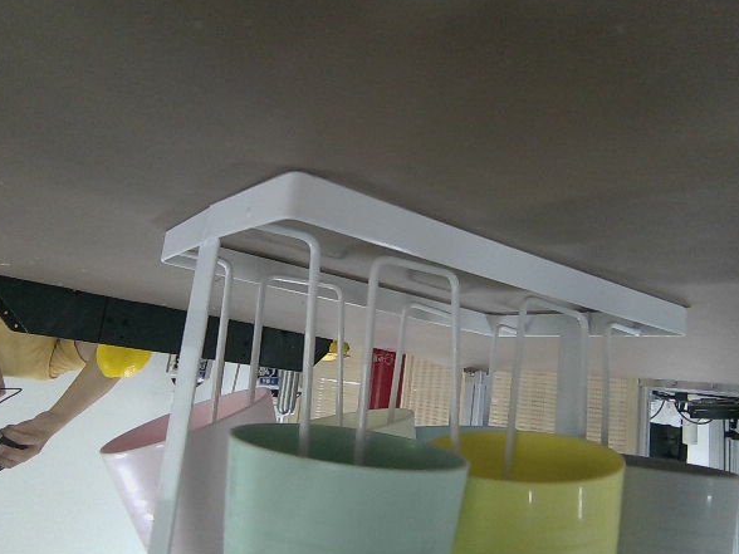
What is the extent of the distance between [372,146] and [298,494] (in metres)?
0.092

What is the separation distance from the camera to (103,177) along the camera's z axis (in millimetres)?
201

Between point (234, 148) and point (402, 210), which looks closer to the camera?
point (234, 148)

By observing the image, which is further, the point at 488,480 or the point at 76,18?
the point at 488,480

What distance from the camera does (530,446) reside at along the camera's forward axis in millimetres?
250

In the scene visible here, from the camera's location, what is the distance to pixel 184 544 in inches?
8.72

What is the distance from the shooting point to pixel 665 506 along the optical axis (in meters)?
0.223

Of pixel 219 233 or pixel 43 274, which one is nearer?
pixel 219 233

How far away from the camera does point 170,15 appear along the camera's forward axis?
103 mm

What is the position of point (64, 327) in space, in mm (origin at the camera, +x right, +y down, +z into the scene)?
(-287, 47, 548)

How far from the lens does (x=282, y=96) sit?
0.127m

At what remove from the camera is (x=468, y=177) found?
0.522ft

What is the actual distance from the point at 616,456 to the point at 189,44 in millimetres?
201

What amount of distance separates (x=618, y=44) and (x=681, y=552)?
0.666 feet

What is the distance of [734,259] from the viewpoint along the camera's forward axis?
0.661 feet

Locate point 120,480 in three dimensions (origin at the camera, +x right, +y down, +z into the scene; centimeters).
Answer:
(-9.8, 8.0, 22.9)

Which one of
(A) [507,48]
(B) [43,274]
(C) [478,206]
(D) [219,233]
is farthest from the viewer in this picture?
(B) [43,274]

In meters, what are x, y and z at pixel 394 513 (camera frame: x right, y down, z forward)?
(0.006, 0.062, 0.153)

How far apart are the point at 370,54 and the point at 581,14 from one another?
37mm

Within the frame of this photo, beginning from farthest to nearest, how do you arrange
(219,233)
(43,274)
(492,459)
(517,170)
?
(43,274) → (492,459) → (219,233) → (517,170)

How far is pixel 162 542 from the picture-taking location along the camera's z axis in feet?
0.625

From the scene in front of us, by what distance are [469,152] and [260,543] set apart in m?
0.116

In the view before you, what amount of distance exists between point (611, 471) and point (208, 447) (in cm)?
14.9
